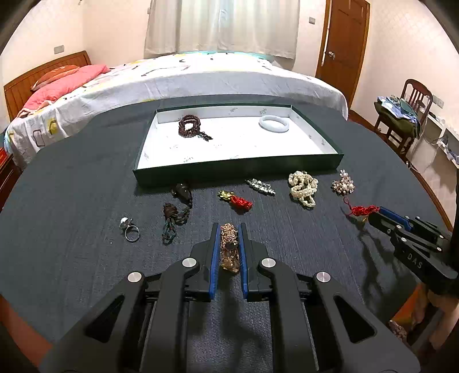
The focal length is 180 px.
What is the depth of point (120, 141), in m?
0.313
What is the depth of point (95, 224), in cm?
17.7
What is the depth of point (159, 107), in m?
0.475
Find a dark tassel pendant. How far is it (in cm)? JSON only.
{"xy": [175, 212], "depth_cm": 19.3}
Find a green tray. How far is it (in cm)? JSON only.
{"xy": [235, 169], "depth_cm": 23.4}
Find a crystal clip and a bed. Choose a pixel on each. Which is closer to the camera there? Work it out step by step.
Crystal clip: at (260, 186), depth ≈ 23.4 cm
Bed: at (200, 77), depth ≈ 53.9 cm
Comparison: 23.4 < 53.9
Closer to the camera: crystal clip
